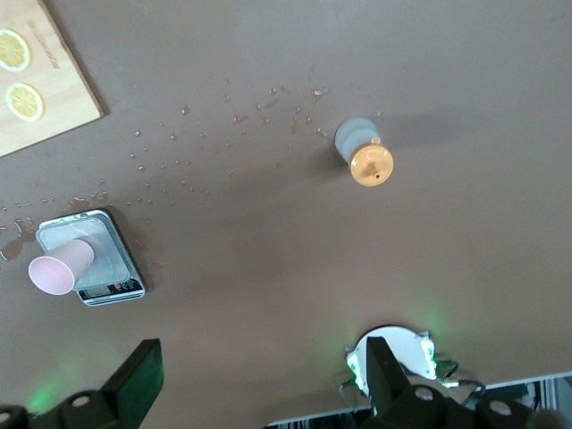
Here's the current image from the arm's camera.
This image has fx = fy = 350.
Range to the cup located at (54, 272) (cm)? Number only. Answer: 57.3
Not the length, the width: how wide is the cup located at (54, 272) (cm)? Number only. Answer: 7.1
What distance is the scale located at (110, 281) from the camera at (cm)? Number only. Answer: 68.0
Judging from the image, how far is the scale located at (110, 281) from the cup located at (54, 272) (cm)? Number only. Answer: 11.9
